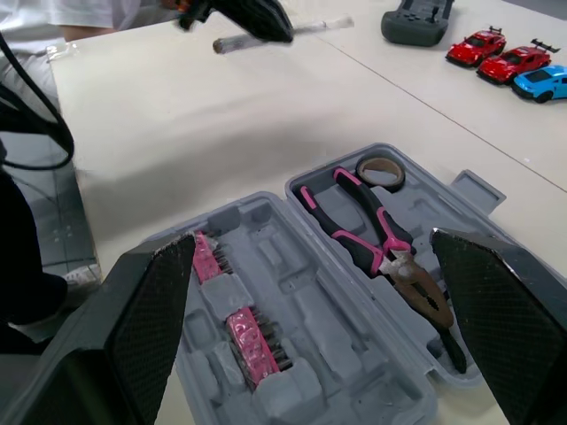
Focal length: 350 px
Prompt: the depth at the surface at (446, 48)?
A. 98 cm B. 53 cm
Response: B.

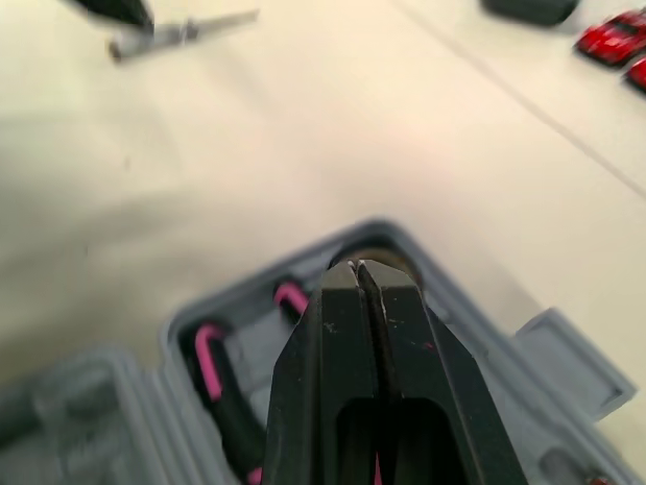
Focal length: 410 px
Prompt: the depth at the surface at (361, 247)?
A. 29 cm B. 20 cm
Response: B.

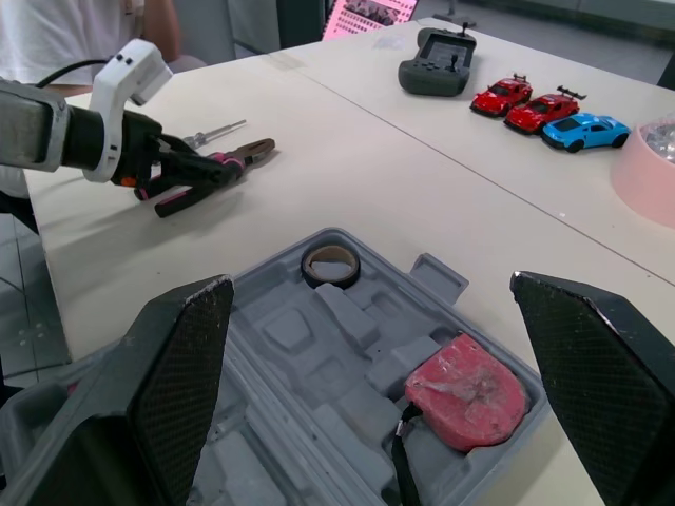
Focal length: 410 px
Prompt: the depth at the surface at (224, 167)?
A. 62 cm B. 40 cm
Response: B.

